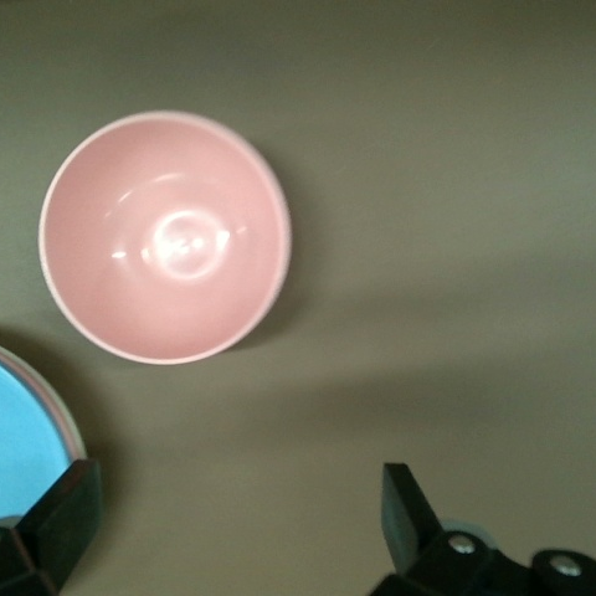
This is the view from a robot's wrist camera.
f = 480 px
### Camera frame question: should the TCP go up or down to point at the pink bowl at x=165, y=229?
(A) up
(B) down
(A) up

### Operator question: is the pink bowl at x=165, y=229 to the gripper's left in this view?
(A) No
(B) Yes
(B) Yes

